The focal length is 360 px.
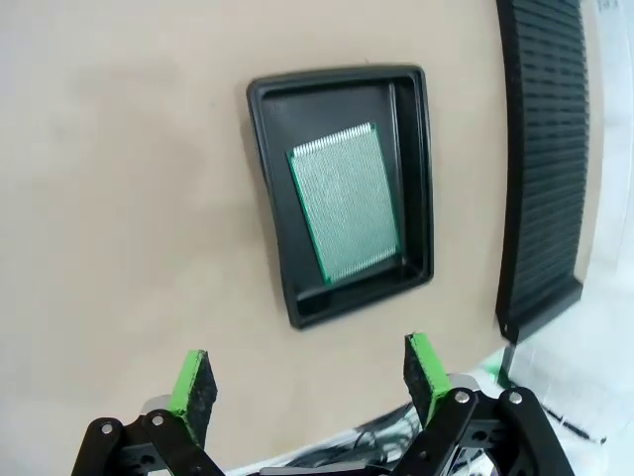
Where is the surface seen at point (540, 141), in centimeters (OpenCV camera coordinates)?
(26.0, -11.7, 34.3)

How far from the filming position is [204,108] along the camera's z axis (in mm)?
228

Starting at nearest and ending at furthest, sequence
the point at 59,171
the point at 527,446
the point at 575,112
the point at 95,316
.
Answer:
the point at 527,446, the point at 59,171, the point at 95,316, the point at 575,112

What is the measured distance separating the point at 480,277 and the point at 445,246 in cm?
8.4

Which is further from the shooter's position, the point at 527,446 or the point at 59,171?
the point at 59,171

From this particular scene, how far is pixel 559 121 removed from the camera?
350 mm

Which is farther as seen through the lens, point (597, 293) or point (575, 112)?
point (597, 293)

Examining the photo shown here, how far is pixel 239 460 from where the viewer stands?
0.342m

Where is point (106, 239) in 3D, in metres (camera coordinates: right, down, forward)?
(-0.151, -0.002, 0.227)

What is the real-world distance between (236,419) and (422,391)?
0.889ft

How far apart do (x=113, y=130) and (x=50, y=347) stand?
0.604ft

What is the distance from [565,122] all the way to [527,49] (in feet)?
0.394

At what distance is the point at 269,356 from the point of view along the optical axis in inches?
12.30

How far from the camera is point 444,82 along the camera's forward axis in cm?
29.4

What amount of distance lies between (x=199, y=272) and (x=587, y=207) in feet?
1.906

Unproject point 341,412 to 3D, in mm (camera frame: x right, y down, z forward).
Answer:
(30, 193, 374)

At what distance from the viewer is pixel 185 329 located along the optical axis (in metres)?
0.272

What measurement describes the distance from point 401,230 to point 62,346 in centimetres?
31.5

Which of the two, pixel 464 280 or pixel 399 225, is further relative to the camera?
pixel 464 280

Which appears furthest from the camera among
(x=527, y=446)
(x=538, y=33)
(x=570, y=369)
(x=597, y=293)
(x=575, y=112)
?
(x=570, y=369)

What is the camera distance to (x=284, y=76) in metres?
0.214

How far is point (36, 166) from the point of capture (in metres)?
0.190

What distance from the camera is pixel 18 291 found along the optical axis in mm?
207
